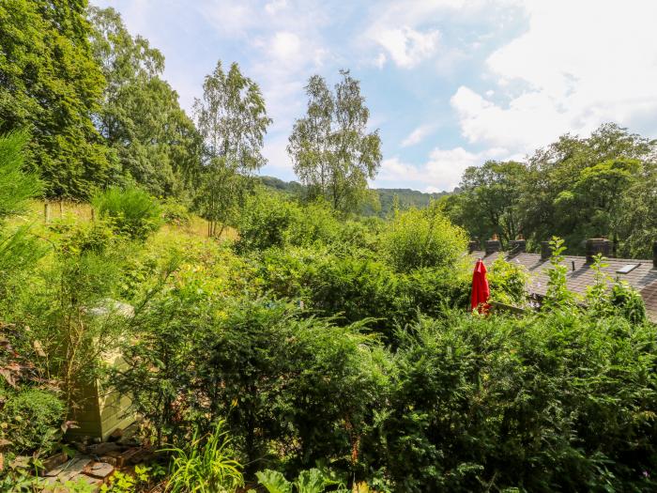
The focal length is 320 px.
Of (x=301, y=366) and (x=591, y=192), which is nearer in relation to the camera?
(x=301, y=366)

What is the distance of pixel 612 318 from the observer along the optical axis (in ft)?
11.0

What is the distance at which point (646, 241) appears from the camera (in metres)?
18.5

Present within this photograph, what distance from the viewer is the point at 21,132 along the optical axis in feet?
8.58

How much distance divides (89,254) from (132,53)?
957 inches

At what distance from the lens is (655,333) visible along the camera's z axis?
3.20 metres

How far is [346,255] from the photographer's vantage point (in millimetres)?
6660

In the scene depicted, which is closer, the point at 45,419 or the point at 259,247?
the point at 45,419

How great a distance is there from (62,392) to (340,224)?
11.3 metres

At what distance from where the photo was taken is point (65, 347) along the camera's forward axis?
2475mm

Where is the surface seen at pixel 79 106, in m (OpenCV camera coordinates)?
(-10.72, -6.02, 13.70)

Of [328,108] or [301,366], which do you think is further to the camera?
[328,108]

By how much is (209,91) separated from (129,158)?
7.54 metres

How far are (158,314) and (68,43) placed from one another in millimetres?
16893

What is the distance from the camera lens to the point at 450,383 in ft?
8.22

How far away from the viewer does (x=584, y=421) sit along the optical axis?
9.19 feet

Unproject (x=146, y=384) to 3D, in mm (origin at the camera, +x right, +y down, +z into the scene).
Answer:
(-1360, 1033, 2383)

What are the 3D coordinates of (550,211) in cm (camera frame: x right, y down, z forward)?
(1813, -284, 2600)

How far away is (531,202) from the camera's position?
26797 millimetres

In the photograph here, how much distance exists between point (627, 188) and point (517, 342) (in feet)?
86.1

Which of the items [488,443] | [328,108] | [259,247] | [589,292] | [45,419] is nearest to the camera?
[45,419]

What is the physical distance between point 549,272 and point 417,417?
3.36 metres

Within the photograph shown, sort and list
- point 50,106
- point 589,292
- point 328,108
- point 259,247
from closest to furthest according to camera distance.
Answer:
1. point 589,292
2. point 259,247
3. point 50,106
4. point 328,108
